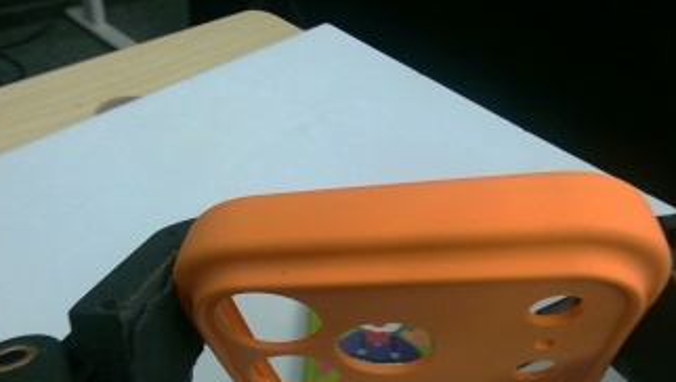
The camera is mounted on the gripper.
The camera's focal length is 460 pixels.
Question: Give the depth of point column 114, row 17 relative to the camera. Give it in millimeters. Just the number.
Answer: 1783

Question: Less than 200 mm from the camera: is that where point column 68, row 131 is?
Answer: No.

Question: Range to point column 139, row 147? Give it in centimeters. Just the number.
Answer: 32.5

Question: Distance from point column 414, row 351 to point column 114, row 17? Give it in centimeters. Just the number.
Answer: 192.5

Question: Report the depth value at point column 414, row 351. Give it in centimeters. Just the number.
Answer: 24.1

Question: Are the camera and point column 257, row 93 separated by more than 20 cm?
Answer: Yes.

